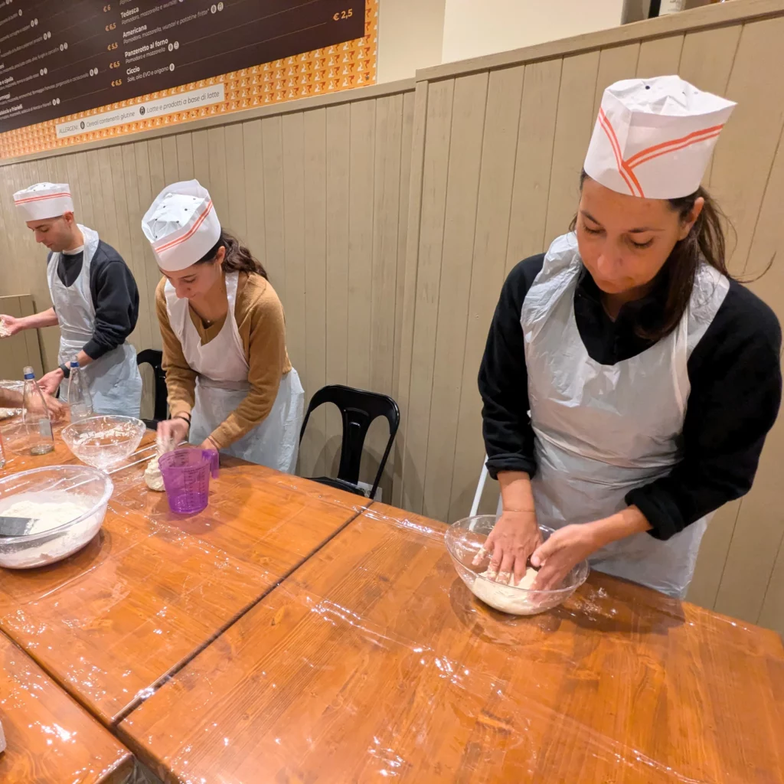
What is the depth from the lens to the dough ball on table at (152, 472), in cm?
124.9
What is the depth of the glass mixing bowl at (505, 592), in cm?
85.9
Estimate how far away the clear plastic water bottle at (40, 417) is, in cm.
159.3
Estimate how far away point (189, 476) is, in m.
1.150
